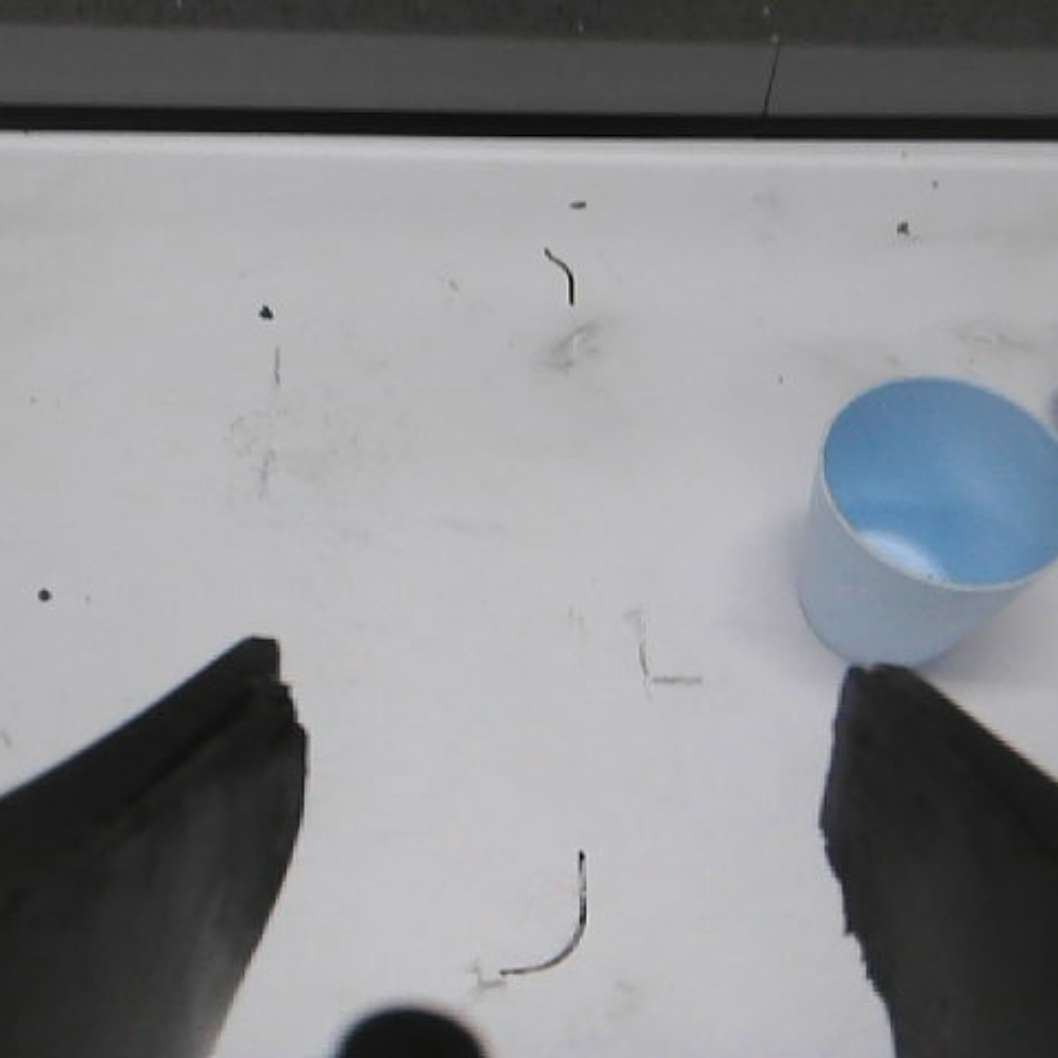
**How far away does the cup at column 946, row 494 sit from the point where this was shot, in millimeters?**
about 367 millimeters

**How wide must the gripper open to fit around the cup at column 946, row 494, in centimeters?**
about 9.4 centimeters

